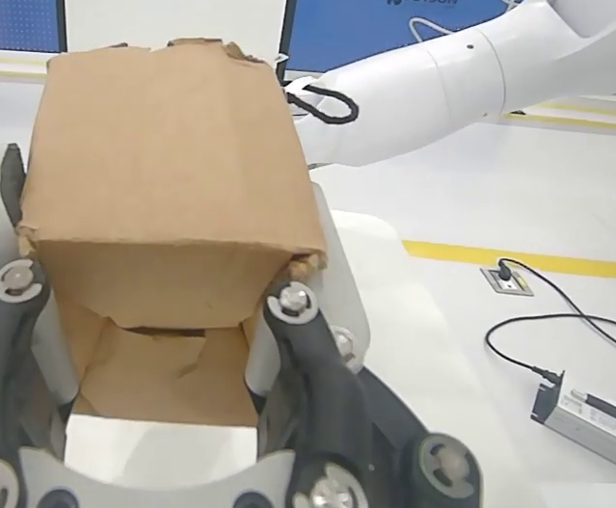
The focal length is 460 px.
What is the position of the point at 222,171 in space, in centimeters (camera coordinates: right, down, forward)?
(-1.8, -1.8, 10.2)

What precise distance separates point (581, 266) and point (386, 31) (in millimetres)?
1707

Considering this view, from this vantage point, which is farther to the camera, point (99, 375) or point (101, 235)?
point (99, 375)

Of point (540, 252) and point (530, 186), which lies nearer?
point (540, 252)

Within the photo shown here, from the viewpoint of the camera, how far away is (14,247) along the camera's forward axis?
8.5 cm

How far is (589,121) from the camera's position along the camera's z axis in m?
3.287

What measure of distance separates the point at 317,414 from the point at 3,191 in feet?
0.255

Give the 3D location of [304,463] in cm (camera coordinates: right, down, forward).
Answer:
(-0.1, 2.9, 7.0)

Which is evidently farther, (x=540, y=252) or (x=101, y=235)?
(x=540, y=252)

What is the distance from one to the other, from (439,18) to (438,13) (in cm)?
2.9

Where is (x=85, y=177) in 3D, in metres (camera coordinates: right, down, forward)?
(-0.047, -0.016, 0.093)

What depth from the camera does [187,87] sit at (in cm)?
11.0

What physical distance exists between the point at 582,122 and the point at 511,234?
1735mm

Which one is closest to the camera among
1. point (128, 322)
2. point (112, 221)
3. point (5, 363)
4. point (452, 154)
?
point (5, 363)

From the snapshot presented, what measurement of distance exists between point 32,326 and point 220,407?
0.201 ft

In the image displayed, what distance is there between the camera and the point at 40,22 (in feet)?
8.044

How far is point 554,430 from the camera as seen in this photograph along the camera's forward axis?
1.265m

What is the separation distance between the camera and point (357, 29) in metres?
2.811

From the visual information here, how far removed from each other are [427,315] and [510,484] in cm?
17.1

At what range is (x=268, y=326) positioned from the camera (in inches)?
3.69

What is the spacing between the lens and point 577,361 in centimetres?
148.6

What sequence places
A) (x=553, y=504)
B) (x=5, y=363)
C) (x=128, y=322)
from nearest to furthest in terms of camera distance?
(x=5, y=363), (x=128, y=322), (x=553, y=504)

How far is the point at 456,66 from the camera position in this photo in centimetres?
36.7
